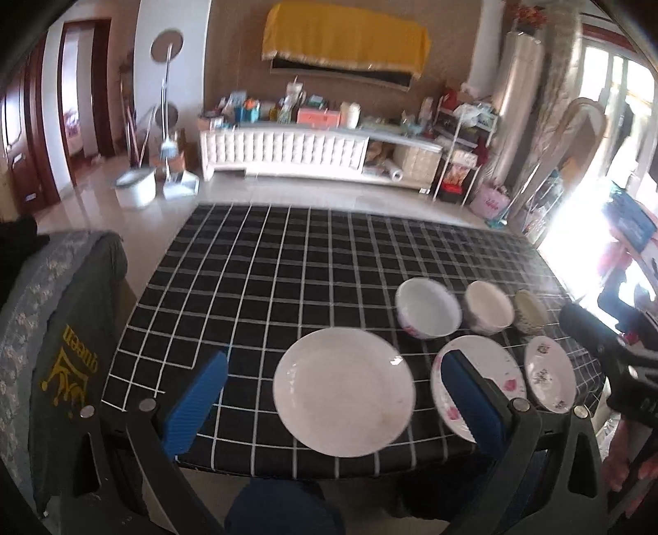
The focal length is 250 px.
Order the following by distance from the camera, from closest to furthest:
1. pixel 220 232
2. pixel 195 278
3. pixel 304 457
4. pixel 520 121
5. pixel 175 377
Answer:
pixel 304 457, pixel 175 377, pixel 195 278, pixel 220 232, pixel 520 121

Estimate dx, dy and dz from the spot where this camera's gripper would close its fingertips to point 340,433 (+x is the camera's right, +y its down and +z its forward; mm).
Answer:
(10, 157, 131)

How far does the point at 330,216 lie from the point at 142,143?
6.381 feet

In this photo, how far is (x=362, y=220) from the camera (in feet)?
2.072

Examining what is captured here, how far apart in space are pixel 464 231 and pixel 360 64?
60.40 inches

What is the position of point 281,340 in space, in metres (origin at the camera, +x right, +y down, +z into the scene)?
(-0.078, 0.099, 0.366)

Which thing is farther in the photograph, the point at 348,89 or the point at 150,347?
the point at 348,89

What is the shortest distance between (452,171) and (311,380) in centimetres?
192.2

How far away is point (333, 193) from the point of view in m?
1.649

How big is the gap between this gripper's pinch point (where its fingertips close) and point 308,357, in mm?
216

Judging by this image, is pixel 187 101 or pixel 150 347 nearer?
pixel 150 347

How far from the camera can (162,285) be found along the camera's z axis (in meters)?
0.393

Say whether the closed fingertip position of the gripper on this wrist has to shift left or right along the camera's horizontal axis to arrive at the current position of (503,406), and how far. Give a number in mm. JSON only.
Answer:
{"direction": "right", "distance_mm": 60}

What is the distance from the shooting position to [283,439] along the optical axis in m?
0.261

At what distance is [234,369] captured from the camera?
31.9 centimetres

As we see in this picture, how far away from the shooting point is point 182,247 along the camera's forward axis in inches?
18.55

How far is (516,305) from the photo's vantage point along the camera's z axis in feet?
1.370

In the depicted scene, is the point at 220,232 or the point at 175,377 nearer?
the point at 175,377

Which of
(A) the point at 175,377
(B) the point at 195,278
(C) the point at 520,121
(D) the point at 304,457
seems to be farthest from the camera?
(C) the point at 520,121

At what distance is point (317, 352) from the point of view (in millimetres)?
337

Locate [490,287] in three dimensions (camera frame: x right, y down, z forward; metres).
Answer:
(0.318, 0.026, 0.439)

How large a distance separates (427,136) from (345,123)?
0.731m

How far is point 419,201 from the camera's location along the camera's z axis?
1.787m

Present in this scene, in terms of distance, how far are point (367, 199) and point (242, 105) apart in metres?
1.082

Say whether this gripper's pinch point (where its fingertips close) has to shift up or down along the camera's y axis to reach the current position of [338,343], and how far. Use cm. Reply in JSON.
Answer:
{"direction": "down", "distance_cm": 6.1}

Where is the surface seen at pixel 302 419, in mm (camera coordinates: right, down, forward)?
(-37, 176, 270)

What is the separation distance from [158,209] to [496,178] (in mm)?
2579
